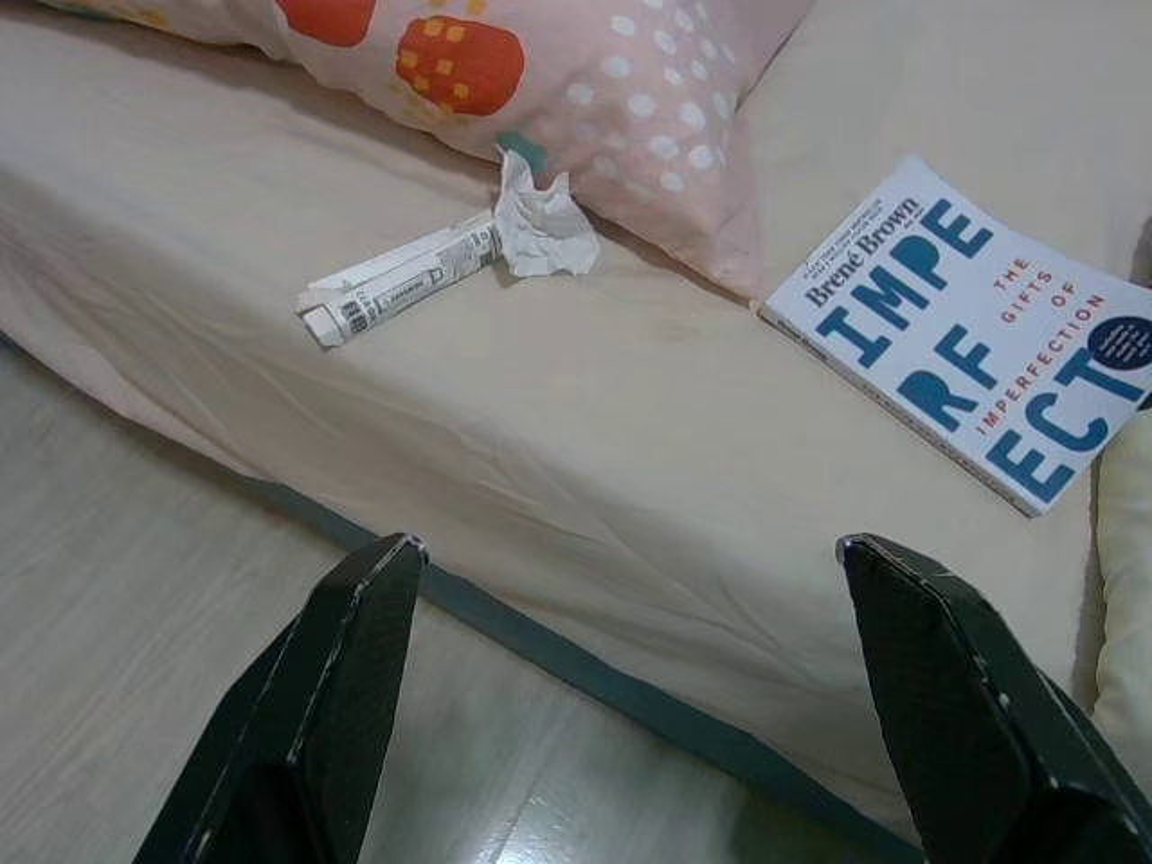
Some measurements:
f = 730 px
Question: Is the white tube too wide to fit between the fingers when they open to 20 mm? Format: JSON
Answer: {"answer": true}

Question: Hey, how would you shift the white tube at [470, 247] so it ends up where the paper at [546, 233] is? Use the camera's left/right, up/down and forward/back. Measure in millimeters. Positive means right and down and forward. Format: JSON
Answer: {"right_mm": 46, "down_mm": -12, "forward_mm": 12}

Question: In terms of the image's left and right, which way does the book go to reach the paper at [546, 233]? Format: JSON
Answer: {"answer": "left"}

